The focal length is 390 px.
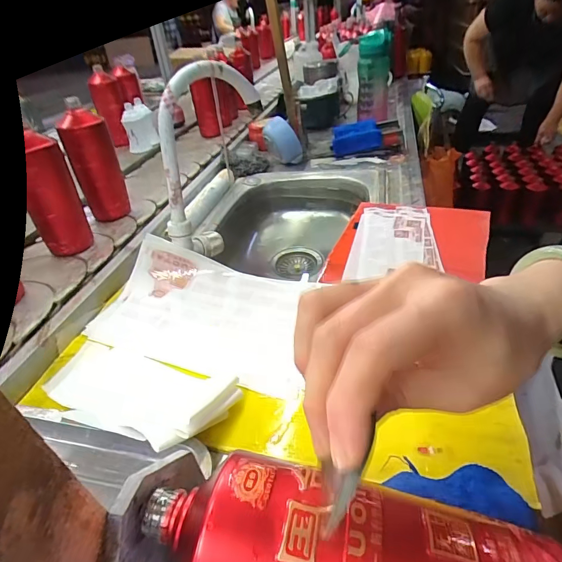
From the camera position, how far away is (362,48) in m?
1.069

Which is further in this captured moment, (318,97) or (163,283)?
(318,97)

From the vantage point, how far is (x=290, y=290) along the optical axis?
0.527m

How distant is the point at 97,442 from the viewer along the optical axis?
37.5 cm

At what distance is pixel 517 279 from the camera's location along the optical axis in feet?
0.783

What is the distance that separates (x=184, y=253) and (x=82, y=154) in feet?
0.945

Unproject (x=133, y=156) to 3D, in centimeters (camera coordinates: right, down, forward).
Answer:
(-40.1, -34.0, 105.2)

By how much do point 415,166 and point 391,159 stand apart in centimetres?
10.9

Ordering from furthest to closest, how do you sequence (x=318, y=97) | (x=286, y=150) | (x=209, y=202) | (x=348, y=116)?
(x=348, y=116)
(x=318, y=97)
(x=286, y=150)
(x=209, y=202)

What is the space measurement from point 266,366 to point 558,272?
282 millimetres

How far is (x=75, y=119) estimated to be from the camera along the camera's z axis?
669 mm

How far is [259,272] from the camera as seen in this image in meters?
0.710

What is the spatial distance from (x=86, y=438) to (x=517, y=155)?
237.6 centimetres

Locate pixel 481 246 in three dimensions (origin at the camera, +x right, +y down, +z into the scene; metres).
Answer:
(0.297, -0.050, 0.571)

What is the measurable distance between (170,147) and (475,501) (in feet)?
1.634

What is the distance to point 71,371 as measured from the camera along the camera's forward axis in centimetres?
47.0

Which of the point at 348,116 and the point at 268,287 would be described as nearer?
the point at 268,287

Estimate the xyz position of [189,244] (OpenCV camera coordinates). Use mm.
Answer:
(-135, -53, 571)

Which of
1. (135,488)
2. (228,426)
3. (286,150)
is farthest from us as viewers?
(286,150)

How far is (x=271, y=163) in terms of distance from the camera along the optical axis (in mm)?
1024

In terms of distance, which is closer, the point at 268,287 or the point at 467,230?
the point at 268,287

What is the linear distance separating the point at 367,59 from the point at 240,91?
671 millimetres

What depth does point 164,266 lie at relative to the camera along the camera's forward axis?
58.3 cm
